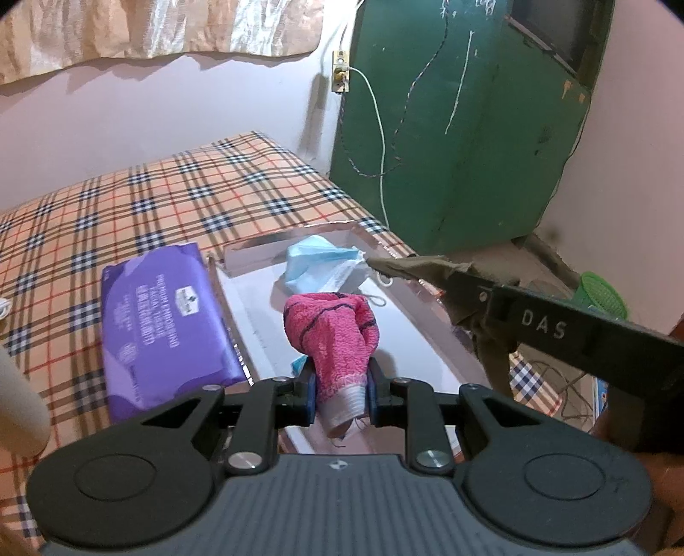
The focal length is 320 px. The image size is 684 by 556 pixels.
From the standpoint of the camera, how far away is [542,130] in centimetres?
80.9

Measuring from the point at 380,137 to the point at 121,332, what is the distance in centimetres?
98.1

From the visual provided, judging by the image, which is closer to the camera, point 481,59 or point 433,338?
point 433,338

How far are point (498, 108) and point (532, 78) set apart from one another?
177 millimetres

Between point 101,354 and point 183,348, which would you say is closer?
point 183,348

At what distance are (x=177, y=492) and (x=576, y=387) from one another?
3.867 feet

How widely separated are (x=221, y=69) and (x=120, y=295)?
3.089ft

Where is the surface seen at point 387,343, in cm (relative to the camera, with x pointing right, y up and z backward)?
(4.6, -5.0, -31.7)

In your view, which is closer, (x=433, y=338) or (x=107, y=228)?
(x=433, y=338)

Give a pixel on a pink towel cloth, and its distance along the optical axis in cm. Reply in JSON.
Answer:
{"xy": [333, 329], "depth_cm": 13.7}

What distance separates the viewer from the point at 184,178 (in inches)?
19.15

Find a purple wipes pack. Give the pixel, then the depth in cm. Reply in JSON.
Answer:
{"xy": [162, 316], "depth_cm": 20.1}

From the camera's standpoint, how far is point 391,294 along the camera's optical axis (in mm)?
362

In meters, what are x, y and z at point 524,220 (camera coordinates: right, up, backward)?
(0.785, 0.311, -1.195)

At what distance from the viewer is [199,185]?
1.570ft

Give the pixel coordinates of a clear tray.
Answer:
[295,239]

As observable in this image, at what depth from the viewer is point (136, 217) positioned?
39.5 cm

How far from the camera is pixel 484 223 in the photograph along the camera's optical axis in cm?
103.6

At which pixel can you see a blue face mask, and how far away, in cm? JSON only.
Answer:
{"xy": [318, 263], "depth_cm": 32.7}

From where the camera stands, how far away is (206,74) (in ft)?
2.522

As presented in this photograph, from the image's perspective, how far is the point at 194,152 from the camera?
0.569 metres
